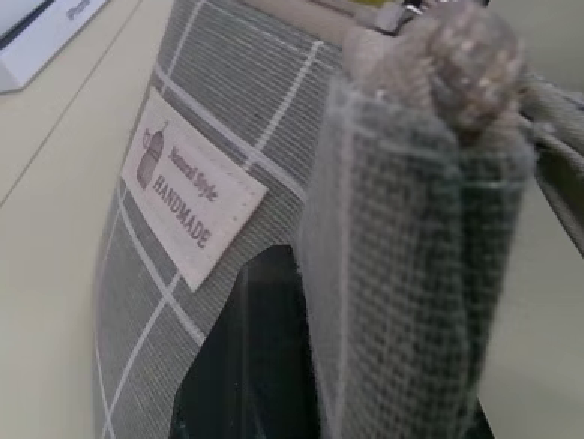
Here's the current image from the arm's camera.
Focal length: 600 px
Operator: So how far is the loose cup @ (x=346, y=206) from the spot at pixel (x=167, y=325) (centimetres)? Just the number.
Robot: No loose cup in this image
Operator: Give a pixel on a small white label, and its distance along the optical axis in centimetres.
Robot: (x=200, y=151), 12.6 centimeters
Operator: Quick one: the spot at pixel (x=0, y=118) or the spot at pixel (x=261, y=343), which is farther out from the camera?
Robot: spot at pixel (x=0, y=118)
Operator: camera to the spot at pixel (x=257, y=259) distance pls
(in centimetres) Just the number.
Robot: 8.2
